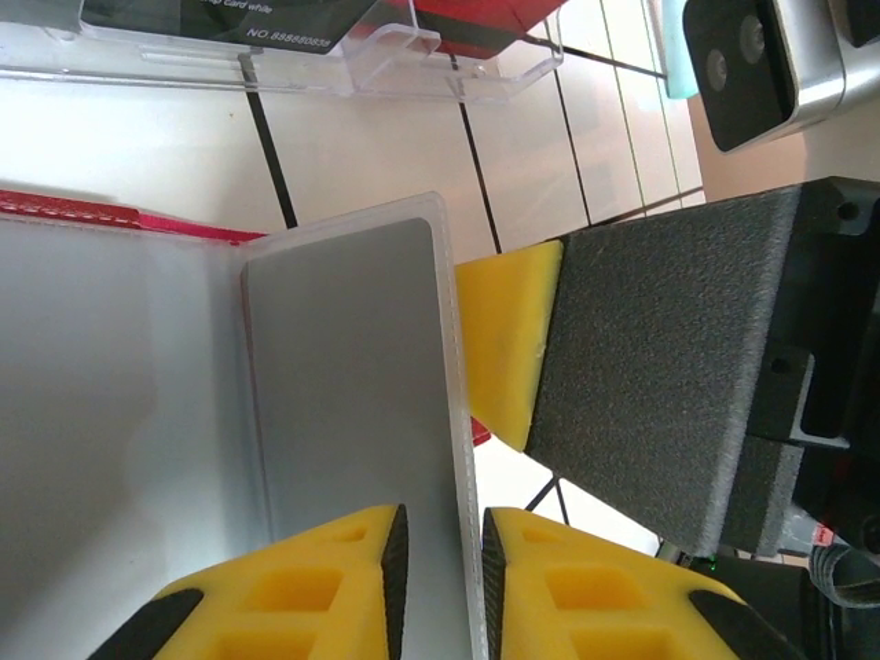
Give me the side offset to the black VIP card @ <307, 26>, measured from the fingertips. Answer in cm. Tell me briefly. Roughly 3.6 cm to the left.
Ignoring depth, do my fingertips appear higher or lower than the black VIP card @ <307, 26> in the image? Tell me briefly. The fingertips are lower in the image.
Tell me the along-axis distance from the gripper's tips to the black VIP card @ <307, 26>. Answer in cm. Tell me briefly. 9.3 cm along the approach axis.
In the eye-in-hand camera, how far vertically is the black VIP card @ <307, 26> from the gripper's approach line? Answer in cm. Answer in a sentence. Nudge it 8.1 cm up.
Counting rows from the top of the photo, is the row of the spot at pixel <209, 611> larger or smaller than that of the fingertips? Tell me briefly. The row number is larger for the spot at pixel <209, 611>.
